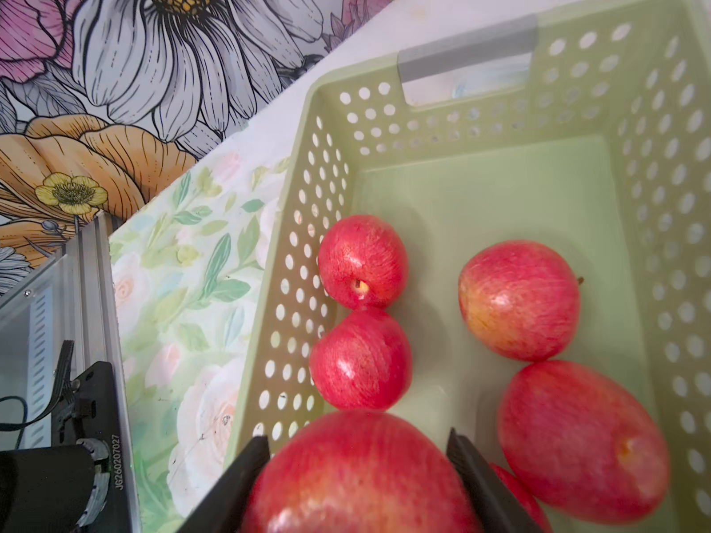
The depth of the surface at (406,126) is 9.5 in.
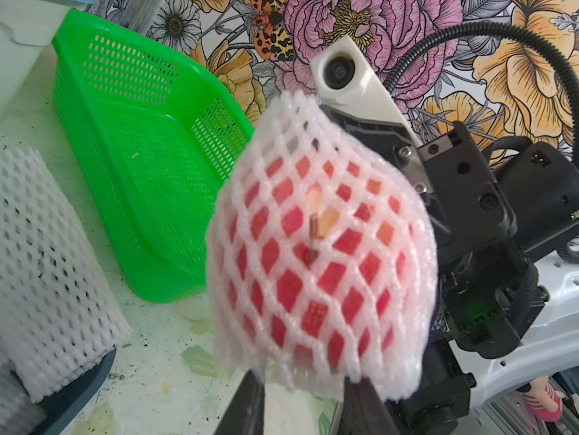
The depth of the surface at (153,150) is 19.9 in.
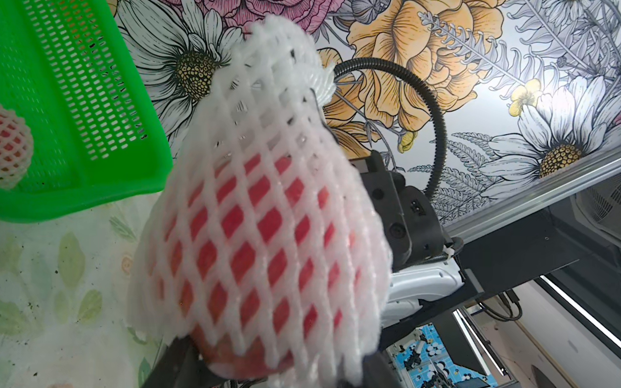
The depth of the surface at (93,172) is 13.8 in.
